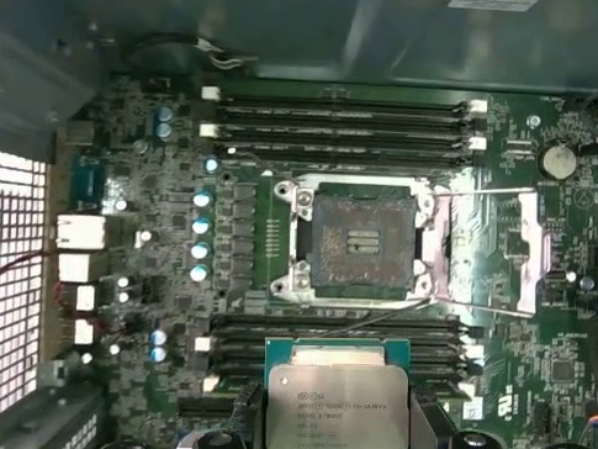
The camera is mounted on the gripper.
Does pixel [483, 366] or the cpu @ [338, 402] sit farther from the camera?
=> pixel [483, 366]
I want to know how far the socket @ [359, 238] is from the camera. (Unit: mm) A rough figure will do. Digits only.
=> 279
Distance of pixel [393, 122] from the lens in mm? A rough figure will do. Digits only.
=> 278
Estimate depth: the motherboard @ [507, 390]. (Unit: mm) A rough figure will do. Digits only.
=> 286
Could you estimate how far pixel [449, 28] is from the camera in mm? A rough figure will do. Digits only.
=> 201
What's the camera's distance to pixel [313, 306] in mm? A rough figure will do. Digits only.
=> 281
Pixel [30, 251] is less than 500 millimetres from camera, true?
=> Yes.
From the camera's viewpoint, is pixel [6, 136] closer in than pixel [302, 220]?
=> Yes.
